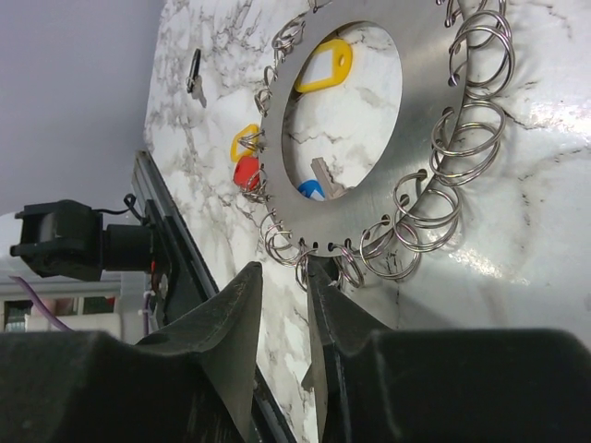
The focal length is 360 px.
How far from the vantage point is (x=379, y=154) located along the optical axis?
16.0cm

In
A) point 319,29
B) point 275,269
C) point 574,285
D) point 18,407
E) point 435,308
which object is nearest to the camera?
point 18,407

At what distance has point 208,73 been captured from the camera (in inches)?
14.40

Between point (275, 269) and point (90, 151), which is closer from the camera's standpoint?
point (275, 269)

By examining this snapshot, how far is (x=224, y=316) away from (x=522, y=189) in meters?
0.094

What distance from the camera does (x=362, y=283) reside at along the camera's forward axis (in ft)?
0.536

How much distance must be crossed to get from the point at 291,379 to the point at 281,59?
195mm

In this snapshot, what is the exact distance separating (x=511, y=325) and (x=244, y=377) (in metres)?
0.082

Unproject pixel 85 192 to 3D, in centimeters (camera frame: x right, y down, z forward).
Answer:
(-41.2, -6.0, 69.6)

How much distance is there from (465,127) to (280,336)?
157 mm

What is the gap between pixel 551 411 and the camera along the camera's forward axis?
0.029 m

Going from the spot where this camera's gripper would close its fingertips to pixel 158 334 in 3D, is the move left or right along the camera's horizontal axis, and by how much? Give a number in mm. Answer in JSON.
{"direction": "left", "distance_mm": 25}

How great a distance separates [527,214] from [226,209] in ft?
0.780

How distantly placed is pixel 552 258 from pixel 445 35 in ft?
0.280

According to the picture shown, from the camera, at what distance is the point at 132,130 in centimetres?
68.4

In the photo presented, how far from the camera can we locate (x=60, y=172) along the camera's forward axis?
26.07 inches

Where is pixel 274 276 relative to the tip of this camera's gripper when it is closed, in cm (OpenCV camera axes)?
(-0.9, 1.4, 8.3)

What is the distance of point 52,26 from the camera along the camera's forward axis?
56.5 cm

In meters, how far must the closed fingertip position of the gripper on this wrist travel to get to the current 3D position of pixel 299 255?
0.055

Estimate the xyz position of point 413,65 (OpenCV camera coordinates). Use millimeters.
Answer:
(45, -62, 141)

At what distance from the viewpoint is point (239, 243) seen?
11.06 inches

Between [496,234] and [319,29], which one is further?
[319,29]

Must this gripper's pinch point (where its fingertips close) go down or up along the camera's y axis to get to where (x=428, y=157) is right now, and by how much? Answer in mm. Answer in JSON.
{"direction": "up", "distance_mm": 44}

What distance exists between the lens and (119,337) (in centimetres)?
72.0

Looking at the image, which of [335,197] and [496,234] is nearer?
[496,234]

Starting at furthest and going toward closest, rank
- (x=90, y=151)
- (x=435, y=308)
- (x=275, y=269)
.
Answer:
(x=90, y=151), (x=275, y=269), (x=435, y=308)

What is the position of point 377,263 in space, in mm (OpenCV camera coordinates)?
(34, 17, 158)
